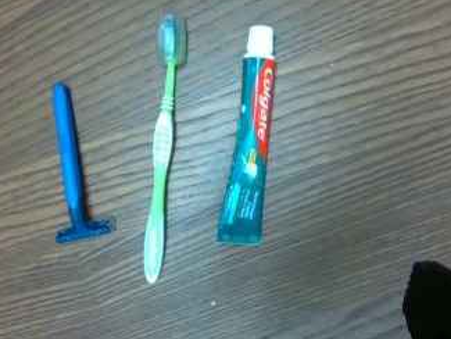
Which is nearer to the fingertips of the gripper, the green toothbrush @ <171, 32> or the toothpaste tube @ <239, 231>?
(A) the green toothbrush
(B) the toothpaste tube
Answer: B
